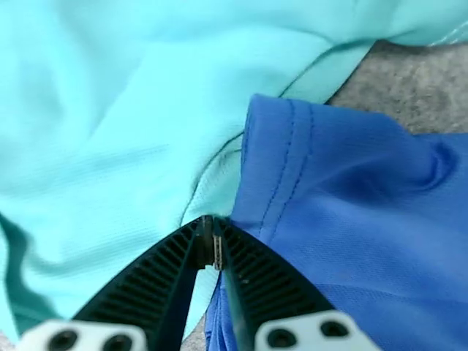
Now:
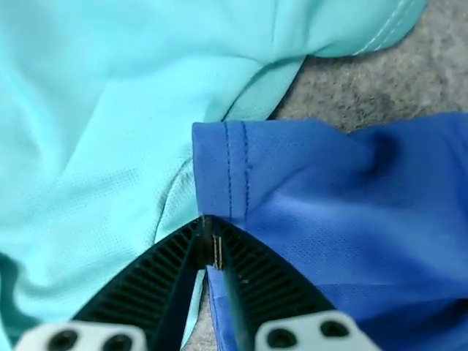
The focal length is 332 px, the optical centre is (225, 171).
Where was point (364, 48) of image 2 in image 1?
[442, 40]
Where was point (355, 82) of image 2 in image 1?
[416, 76]
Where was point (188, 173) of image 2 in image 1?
[226, 154]
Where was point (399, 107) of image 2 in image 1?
[455, 108]
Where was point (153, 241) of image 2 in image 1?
[180, 224]
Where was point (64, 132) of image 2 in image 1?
[95, 96]
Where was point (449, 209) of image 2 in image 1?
out of view
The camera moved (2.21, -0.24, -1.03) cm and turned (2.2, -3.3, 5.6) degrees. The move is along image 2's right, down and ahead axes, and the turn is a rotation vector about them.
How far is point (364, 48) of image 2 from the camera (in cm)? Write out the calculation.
Match in image 1: (442, 40)
Lens distortion: small
Without the rotation = (442, 40) rotated by (-2.2, 3.3, -5.6) degrees = (453, 28)
Parallax in x = 453 - 364 = 89 px
Pixels from centre = 453 - 225 = 228 px
Depth = (focal length * move right - pixels from centre * move ahead) / parallax = (332 * 2.21 - 228 * (-1.03)) / 89 = (733.72 - (-234.84)) / 89 = 968.56 / 89 = 10.9 cm
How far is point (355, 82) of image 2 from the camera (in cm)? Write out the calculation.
Match in image 1: (416, 76)
Lens distortion: small
Without the rotation = (416, 76) rotated by (-2.2, 3.3, -5.6) degrees = (430, 67)
Parallax in x = 430 - 355 = 75 px
Pixels from centre = 430 - 225 = 205 px
Depth = (focal length * move right - pixels from centre * move ahead) / parallax = (332 * 2.21 - 205 * (-1.03)) / 75 = (733.72 - (-211.15)) / 75 = 944.87 / 75 = 12.6 cm
